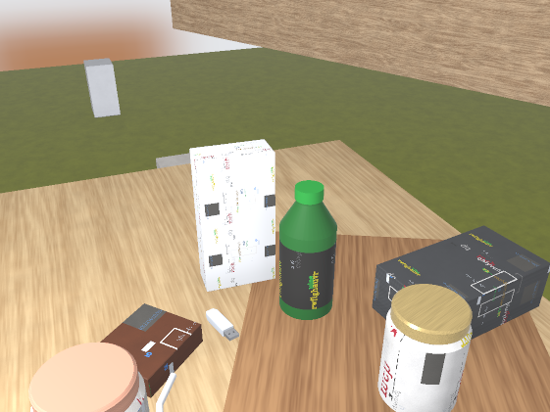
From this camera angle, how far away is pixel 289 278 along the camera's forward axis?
59.4 cm

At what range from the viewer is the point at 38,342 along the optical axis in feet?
1.921

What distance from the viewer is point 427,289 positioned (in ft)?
1.606

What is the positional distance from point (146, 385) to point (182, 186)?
0.443m

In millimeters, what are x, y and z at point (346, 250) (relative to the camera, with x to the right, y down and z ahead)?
(96, 59, 737)

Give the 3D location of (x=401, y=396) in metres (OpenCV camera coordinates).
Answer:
(0.112, 0.169, 0.482)

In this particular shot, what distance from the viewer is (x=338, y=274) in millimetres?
689

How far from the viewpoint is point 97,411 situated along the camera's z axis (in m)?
0.328

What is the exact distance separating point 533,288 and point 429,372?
22.0cm

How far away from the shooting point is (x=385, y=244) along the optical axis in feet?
2.458

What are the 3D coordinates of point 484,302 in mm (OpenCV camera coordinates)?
(216, 100, 564)

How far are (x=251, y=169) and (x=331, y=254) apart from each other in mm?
126

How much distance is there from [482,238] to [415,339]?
246 millimetres

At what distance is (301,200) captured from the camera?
0.561m

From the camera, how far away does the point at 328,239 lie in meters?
0.570

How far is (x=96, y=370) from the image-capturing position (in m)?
0.356
